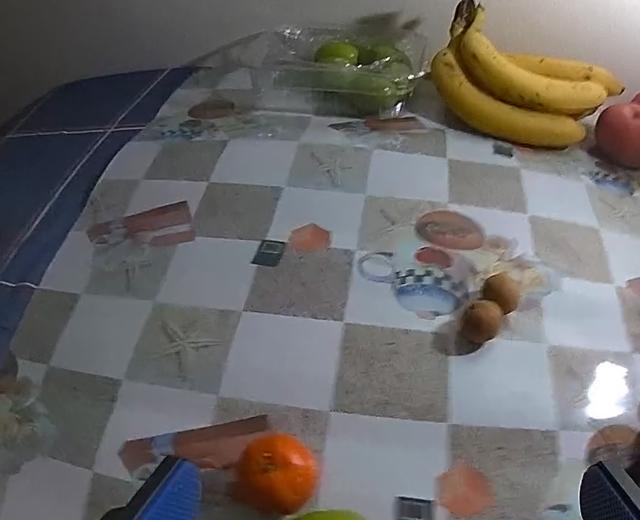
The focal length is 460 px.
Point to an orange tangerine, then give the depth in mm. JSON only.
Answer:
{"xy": [279, 472], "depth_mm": 195}

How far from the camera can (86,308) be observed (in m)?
0.308

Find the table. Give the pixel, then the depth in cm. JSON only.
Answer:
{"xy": [394, 219], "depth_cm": 35.0}

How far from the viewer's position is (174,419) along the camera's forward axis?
0.815ft

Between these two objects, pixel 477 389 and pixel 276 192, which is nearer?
pixel 477 389

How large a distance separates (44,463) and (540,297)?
1.153 ft

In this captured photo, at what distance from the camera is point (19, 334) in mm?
296

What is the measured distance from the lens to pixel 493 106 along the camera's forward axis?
0.414 metres

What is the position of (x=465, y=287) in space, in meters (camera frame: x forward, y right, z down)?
(0.303, 0.099, 0.018)

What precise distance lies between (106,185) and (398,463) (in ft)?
1.141

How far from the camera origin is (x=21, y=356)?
28.3 cm

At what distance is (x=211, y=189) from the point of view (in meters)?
0.382

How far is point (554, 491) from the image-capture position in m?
0.204

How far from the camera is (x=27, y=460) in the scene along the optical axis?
0.229 meters

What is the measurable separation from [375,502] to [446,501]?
0.038 metres

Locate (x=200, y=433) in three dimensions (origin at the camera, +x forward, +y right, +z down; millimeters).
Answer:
(242, -70, 96)

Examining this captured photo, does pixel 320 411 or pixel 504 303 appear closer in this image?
pixel 320 411

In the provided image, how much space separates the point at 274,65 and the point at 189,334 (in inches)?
12.55

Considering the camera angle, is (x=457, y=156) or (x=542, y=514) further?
(x=457, y=156)
